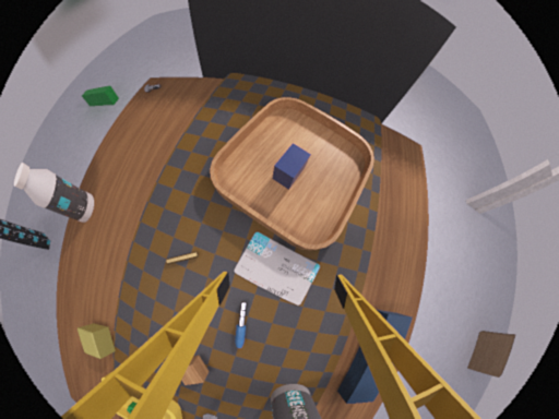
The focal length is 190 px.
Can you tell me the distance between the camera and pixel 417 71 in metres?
0.295

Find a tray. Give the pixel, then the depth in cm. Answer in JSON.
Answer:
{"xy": [316, 184], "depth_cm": 23.7}

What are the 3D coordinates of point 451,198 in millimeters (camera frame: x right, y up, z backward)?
(1643, 110, -1254)

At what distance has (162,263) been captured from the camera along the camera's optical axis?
0.192 meters

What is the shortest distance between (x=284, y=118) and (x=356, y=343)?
13.29 inches

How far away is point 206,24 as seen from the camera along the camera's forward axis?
304 mm

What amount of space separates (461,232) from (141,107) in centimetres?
223.1

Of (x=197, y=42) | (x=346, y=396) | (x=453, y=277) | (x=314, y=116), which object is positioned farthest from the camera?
(x=453, y=277)

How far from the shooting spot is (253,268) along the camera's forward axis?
20.3 cm

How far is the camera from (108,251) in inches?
7.26

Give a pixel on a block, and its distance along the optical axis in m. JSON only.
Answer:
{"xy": [290, 166], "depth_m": 0.201}

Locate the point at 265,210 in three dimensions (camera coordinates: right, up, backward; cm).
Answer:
(-1.6, -0.1, -22.1)

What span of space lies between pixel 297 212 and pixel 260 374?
21.4 centimetres

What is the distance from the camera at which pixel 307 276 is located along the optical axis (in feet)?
0.679

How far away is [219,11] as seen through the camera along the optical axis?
265 mm

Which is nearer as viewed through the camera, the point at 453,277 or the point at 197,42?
the point at 197,42

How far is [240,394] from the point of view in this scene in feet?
0.506

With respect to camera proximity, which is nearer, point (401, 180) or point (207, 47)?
point (401, 180)

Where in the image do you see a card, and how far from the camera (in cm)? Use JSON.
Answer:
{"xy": [276, 268], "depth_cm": 20.6}

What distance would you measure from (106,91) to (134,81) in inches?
15.94

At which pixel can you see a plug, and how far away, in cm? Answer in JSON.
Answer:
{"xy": [240, 326], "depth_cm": 17.7}
